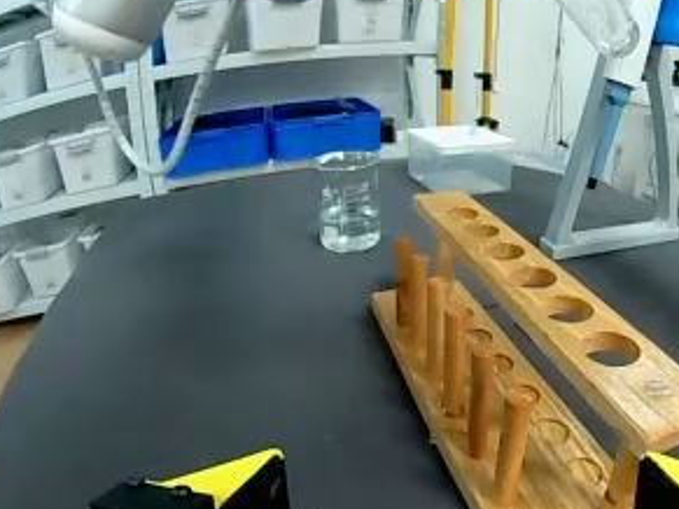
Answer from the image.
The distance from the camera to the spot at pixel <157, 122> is 176.6 centimetres.
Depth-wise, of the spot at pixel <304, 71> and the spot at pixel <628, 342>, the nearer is the spot at pixel <628, 342>.
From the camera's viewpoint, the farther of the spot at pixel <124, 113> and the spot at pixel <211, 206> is the spot at pixel <124, 113>.
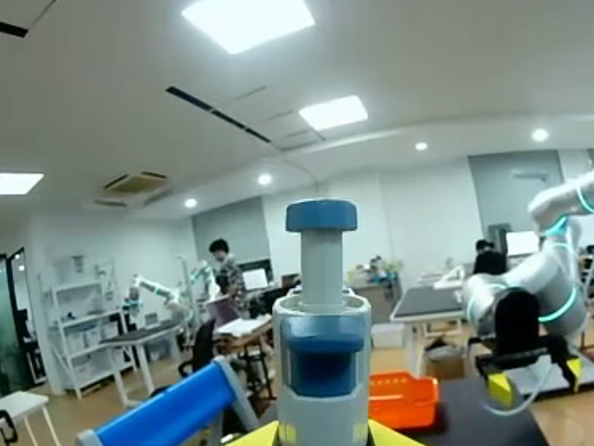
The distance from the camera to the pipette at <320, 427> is 6.6 centimetres.
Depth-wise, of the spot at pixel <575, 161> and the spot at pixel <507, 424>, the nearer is the spot at pixel <507, 424>.
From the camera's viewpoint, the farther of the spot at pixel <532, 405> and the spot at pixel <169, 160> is the spot at pixel <169, 160>.
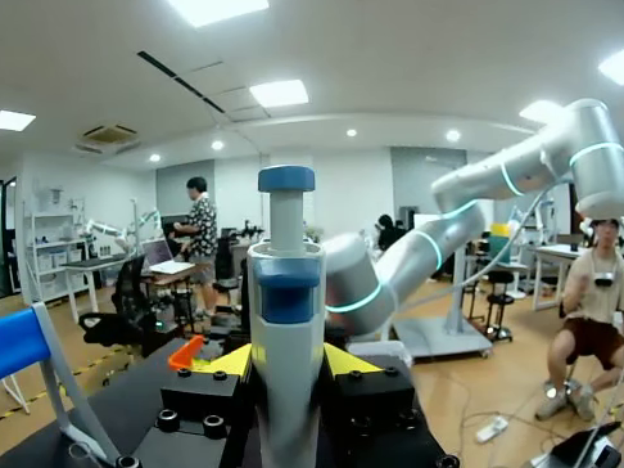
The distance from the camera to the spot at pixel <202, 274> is 277.1 centimetres.
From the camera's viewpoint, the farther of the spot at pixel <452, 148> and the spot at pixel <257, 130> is the spot at pixel <452, 148>.
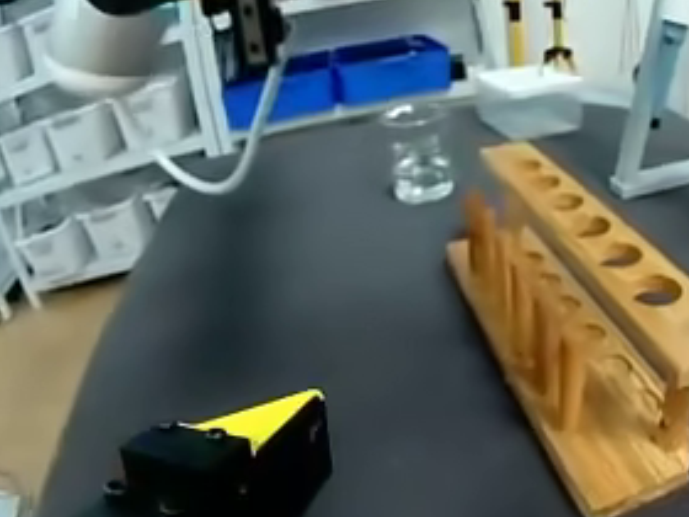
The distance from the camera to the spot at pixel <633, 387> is 22.2 centimetres.
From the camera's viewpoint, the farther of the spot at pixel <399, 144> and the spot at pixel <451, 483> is the spot at pixel <399, 144>.
